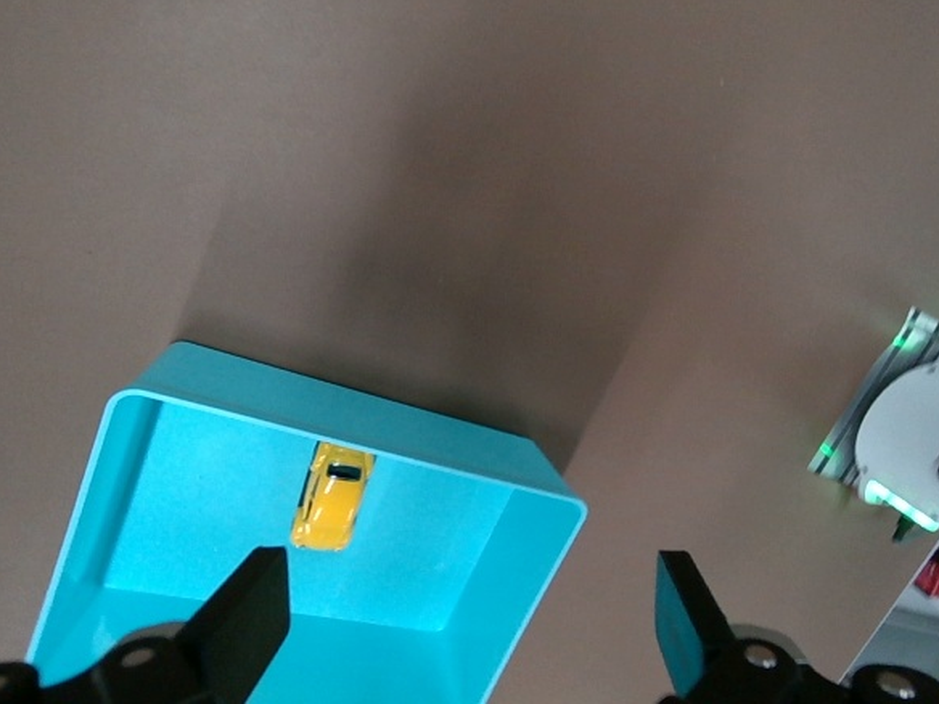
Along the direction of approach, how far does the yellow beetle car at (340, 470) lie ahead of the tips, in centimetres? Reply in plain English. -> Along the tool axis, the yellow beetle car at (340, 470) sits beyond the tool tip by 30.4cm.
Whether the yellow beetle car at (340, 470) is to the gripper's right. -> Nope
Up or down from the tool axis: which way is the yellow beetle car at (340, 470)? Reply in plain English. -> In the end effector's frame, the vertical direction toward the yellow beetle car at (340, 470) is down.
